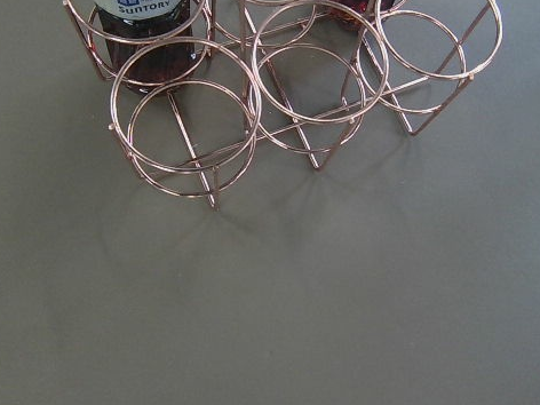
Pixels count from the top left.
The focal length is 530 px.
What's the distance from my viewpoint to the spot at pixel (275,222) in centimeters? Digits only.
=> 41.7
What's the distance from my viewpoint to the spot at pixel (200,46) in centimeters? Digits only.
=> 43.1
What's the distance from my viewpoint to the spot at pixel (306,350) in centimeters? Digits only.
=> 39.6
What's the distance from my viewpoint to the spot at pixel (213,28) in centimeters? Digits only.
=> 39.7
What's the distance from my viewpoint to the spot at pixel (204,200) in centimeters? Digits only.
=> 41.6
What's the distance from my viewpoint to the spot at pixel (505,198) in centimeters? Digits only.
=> 43.8
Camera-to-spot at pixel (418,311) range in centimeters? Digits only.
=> 40.9
